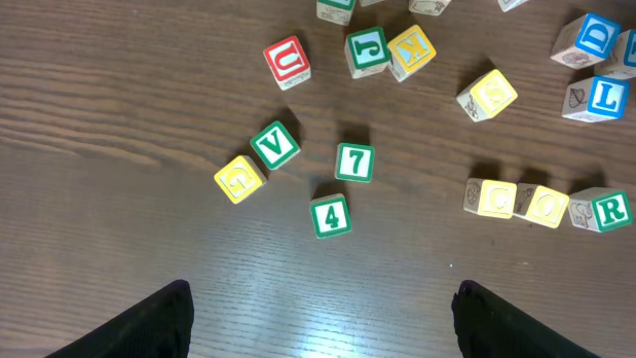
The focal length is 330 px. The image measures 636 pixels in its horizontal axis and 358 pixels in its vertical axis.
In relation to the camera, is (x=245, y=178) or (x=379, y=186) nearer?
(x=245, y=178)

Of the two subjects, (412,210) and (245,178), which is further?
(412,210)

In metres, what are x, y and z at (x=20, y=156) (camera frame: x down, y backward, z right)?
(-0.020, -0.308, -0.275)

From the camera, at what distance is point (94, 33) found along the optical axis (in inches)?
11.90

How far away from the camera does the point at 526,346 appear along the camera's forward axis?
0.197 ft

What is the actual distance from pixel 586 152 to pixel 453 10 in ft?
0.59

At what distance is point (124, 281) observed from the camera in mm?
313

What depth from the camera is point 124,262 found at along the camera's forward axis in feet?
1.02

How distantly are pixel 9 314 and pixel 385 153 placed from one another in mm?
385

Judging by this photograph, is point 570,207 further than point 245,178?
Yes

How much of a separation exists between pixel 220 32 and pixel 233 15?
1.9cm

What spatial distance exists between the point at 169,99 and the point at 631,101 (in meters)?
0.42

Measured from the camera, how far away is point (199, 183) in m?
0.31

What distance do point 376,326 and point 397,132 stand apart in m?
0.18

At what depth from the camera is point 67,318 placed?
1.032ft

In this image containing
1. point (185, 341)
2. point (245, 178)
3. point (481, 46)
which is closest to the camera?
point (185, 341)

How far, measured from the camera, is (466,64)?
11.88 inches

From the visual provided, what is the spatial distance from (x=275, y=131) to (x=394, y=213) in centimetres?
13.1

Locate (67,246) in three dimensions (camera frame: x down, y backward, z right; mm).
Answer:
(63, -311, -235)

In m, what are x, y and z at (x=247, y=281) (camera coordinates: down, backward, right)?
(0.096, -0.312, -0.066)

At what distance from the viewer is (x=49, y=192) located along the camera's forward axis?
30.9cm

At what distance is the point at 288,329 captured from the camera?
1.030 feet

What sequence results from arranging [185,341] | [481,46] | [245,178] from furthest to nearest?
[481,46]
[245,178]
[185,341]
